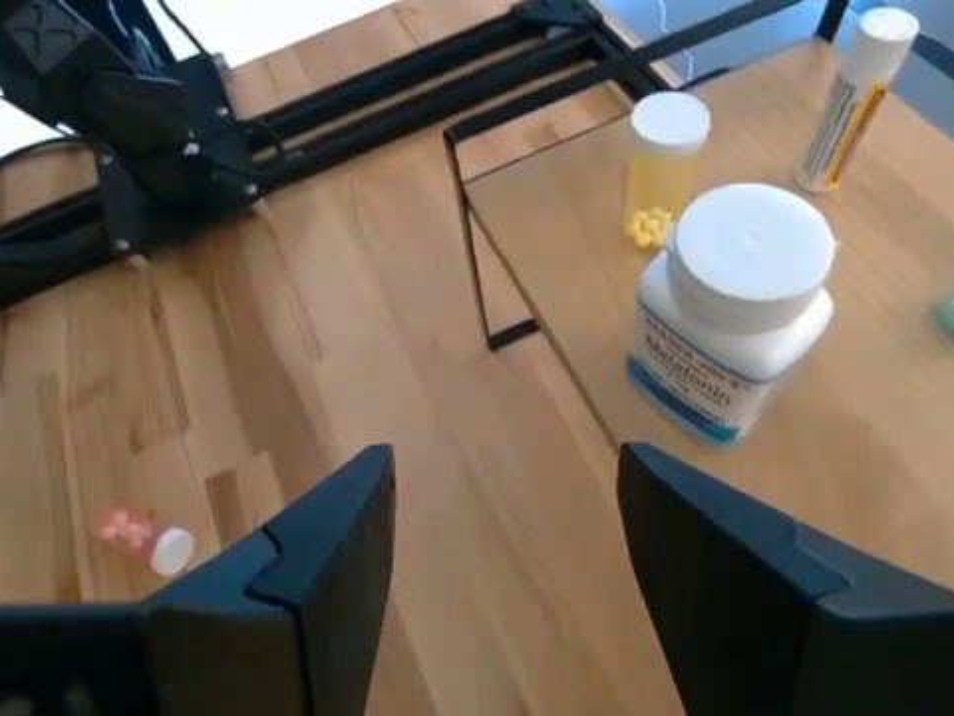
How far ahead of the fingertips is the yellow-pill bottle @ (670, 120), measured along the gripper's pointing direction?
a. 43.9 cm
b. 24.9 cm
c. 14.1 cm
d. 77.4 cm
-> c.
How far is the white jar @ (732, 315) from my fingertips?
a. 3.1 cm
b. 6.3 cm
c. 4.4 cm
d. 8.9 cm
-> d.
The yellow-pill bottle @ (670, 120) sideways from the fingers: how far?
a. right by 6.4 cm
b. left by 6.4 cm
-> a.
From the hand camera, give the yellow-pill bottle @ (670, 120)'s vertical offset from the gripper centerline.
a. up by 5.5 cm
b. down by 5.5 cm
-> a.
